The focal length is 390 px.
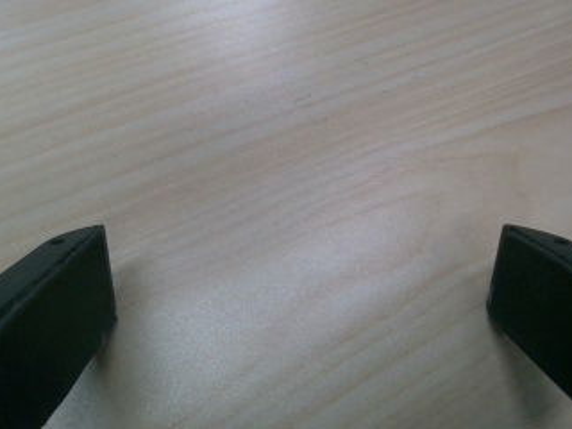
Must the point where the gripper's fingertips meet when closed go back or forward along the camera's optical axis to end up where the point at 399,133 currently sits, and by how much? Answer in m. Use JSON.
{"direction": "forward", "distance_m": 0.038}

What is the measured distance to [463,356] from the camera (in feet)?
0.391

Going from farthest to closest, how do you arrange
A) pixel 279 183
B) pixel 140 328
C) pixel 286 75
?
pixel 286 75 > pixel 279 183 > pixel 140 328

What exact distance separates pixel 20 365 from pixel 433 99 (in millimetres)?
160

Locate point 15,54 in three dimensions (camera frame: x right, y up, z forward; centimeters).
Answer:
(-11.4, 6.7, 15.4)

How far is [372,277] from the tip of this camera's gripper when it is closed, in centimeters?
3.1

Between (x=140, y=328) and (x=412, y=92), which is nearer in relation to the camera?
(x=140, y=328)

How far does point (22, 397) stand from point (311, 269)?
3.33 inches

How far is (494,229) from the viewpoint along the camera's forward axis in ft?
0.453

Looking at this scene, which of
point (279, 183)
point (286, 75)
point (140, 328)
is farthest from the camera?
point (286, 75)

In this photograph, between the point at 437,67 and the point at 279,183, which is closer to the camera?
the point at 279,183

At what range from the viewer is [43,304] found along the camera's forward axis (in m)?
0.065

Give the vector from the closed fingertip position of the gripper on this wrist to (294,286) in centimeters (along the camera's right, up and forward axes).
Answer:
(0.0, -1.5, 0.9)

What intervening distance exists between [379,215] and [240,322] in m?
0.060

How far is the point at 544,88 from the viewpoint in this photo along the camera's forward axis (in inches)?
6.61

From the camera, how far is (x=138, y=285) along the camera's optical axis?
0.119 meters

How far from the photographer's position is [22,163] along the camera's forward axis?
0.437ft

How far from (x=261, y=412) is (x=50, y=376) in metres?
0.060

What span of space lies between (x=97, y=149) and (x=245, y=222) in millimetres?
62

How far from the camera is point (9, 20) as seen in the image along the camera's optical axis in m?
0.163

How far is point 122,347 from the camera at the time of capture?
10.9 centimetres

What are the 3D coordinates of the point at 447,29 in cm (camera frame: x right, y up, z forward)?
(7.3, 8.4, 18.0)

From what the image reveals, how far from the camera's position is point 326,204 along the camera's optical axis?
13.6 centimetres

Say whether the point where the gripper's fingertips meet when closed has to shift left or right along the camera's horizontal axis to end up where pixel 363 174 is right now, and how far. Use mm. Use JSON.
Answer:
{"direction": "right", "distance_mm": 26}

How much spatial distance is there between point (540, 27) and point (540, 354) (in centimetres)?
16.5

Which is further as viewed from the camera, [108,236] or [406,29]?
[406,29]

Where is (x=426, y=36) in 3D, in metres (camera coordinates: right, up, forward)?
(0.062, 0.079, 0.176)
